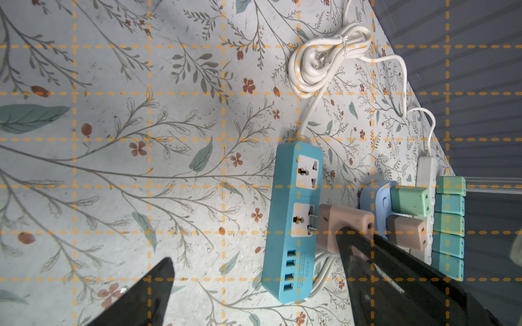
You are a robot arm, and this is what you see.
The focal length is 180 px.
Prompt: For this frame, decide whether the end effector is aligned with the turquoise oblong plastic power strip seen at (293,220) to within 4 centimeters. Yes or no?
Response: No.

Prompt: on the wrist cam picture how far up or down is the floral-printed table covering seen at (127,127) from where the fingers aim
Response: Up by 4.7 centimeters.

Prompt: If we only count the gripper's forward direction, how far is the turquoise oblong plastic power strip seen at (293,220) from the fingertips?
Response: Roughly 9.1 centimeters.

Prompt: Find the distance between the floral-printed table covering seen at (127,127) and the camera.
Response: Roughly 14.4 centimeters.

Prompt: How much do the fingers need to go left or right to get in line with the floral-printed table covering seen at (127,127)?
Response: Left by 10.4 centimeters.

